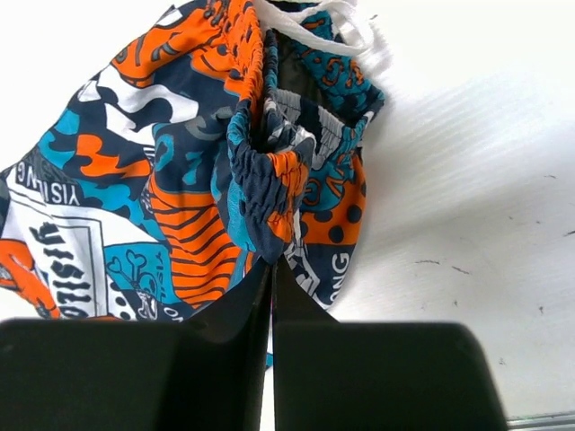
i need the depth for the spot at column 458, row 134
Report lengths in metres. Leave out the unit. 0.21
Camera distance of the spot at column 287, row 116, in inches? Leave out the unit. 7
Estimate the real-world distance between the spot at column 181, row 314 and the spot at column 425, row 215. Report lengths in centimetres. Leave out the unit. 21
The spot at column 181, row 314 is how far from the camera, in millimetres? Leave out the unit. 295
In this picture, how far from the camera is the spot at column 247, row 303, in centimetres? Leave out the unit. 9
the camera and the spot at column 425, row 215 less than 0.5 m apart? Yes
